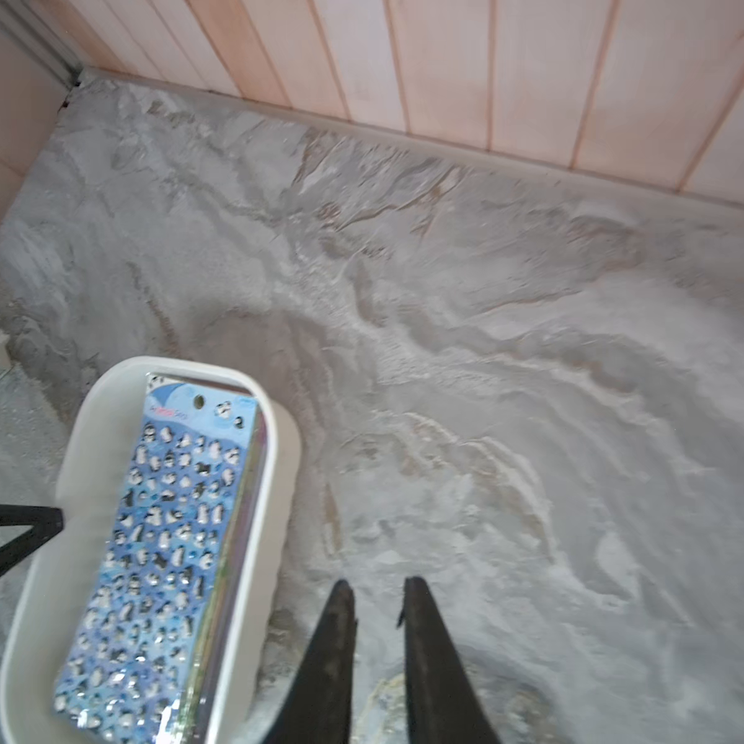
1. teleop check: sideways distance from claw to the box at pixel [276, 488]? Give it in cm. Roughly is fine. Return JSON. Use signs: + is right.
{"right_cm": -8}
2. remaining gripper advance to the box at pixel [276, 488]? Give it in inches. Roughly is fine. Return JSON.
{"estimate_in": 6}
